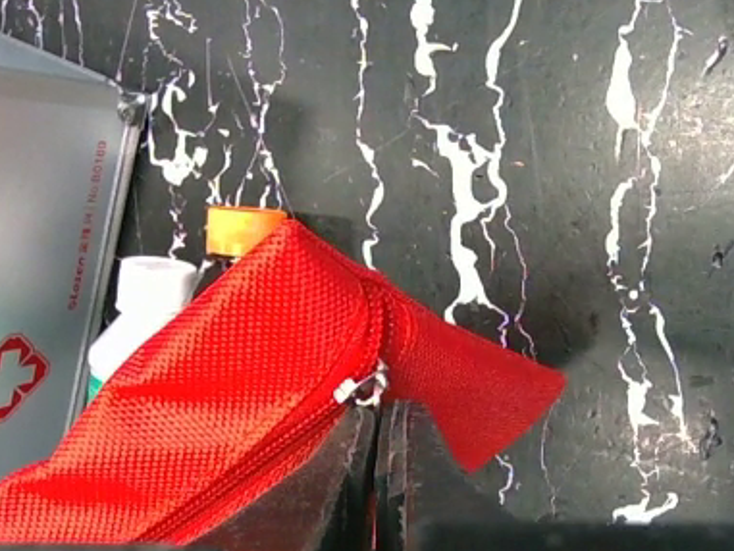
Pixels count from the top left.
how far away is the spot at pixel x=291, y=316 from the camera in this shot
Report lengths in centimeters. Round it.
15

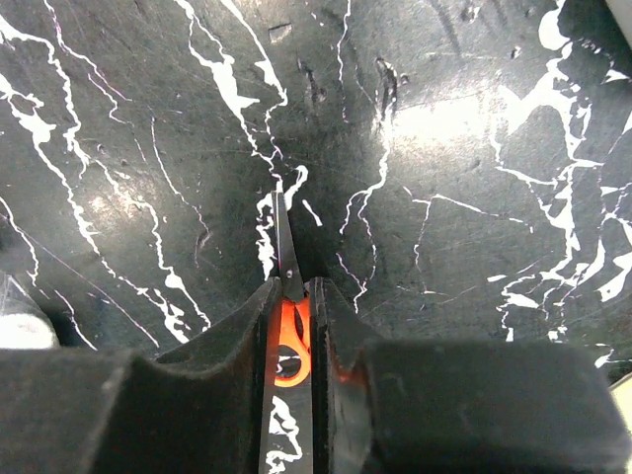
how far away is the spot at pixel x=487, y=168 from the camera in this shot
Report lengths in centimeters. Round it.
12

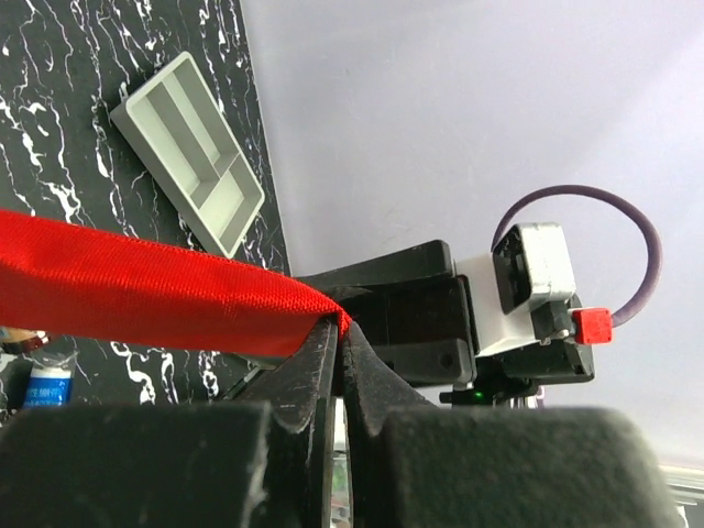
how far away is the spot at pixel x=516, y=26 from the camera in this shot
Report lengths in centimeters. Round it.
63

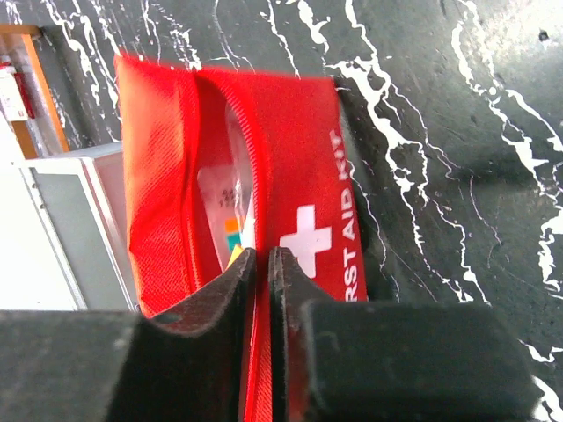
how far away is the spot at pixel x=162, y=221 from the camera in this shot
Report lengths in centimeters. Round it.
16

